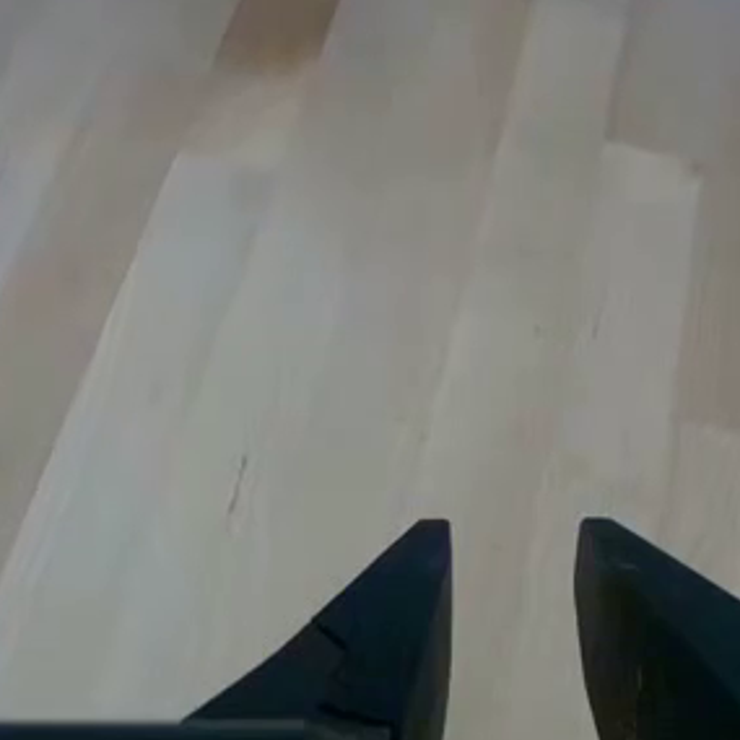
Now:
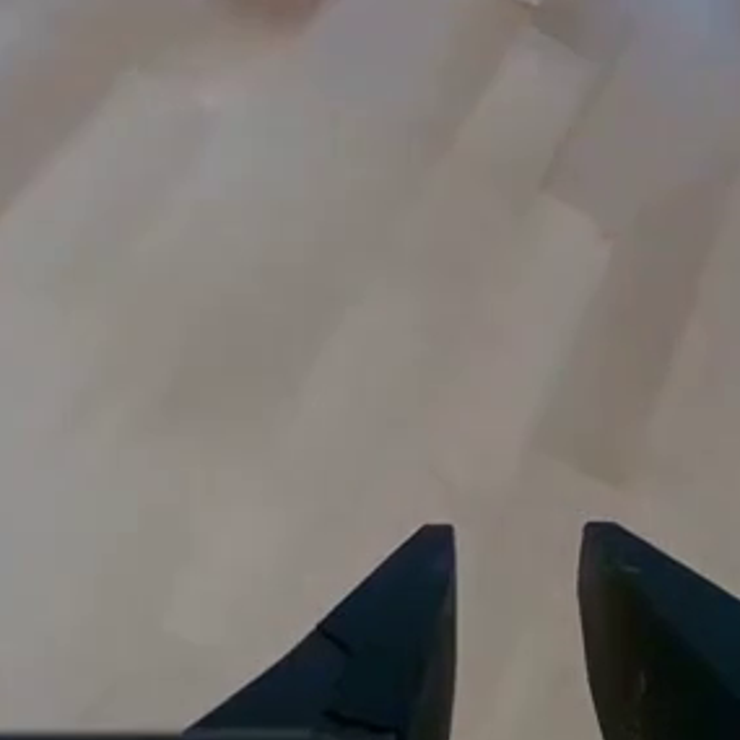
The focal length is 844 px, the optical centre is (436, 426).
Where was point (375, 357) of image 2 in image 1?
[491, 370]
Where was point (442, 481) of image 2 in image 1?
[595, 478]
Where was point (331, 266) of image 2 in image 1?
[421, 290]
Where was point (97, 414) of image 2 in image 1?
[245, 506]
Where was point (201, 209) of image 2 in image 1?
[280, 272]
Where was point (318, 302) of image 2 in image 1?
[420, 331]
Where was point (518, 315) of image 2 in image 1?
[621, 283]
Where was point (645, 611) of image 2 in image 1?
on the gripper
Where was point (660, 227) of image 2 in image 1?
out of view
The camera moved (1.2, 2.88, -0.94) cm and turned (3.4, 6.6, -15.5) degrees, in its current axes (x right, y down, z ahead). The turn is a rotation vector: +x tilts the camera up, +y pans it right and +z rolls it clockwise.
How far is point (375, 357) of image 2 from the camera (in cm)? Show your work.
Same point in image 1: (491, 370)
Lens distortion: small
Corrected for the turn = (491, 370) rotated by (-3.4, -6.6, 15.5) degrees = (401, 423)
Shift in y = 423 - 357 = 66 px
Pixels from centre = 423 - 426 = -3 px
Depth = (focal length · move down - pixels from centre · move ahead) / shift = (844 · 2.88 - (-3) · (-0.94)) / 66 = (2430.72 - 2.82) / 66 = 2427.9 / 66 = 36.8 cm
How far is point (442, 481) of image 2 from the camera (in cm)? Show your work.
Same point in image 1: (595, 478)
Lens distortion: small
Corrected for the turn = (595, 478) rotated by (-3.4, -6.6, 15.5) degrees = (472, 554)
Shift in y = 554 - 481 = 73 px
Pixels from centre = 554 - 426 = 128 px
Depth = (focal length · move down - pixels from centre · move ahead) / shift = (844 · 2.88 - 128 · (-0.94)) / 73 = (2430.72 - (-120.32)) / 73 = 2551.04 / 73 = 34.9 cm
